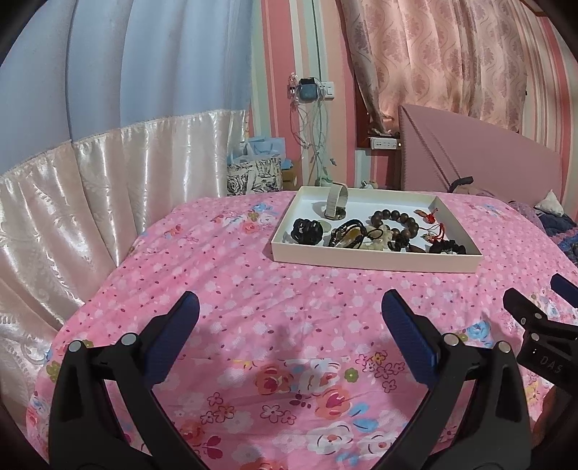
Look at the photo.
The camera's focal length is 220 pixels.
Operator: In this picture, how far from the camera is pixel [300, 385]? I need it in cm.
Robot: 16.5 centimetres
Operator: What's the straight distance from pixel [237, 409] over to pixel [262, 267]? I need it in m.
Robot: 0.202 metres
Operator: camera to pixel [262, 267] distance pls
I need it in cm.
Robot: 31.9 centimetres
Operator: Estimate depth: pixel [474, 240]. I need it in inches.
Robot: 12.7 inches
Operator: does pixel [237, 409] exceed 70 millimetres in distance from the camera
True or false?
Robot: true
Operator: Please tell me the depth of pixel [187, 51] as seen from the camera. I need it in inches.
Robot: 16.2 inches
